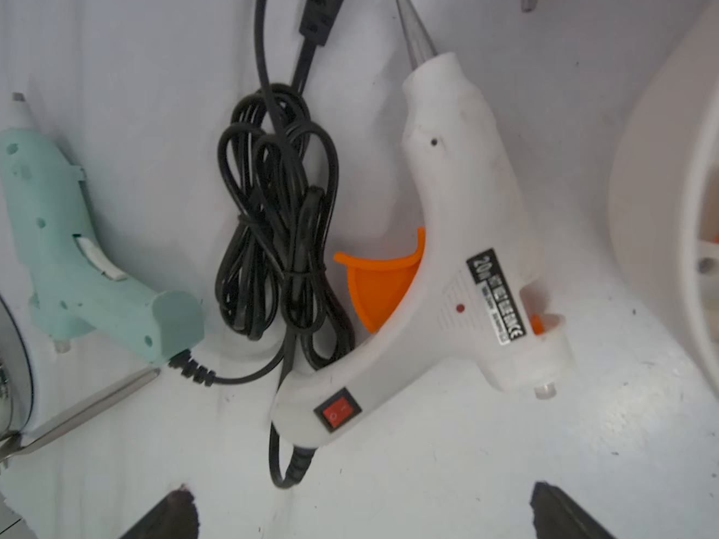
Please report the left/right offset of the large teal gun from the gripper. left 12.1 cm
What's the camera's distance to the large teal gun? 16.8 cm
For pointing straight at the large teal gun, is the needed shift up or down in the camera frame? up
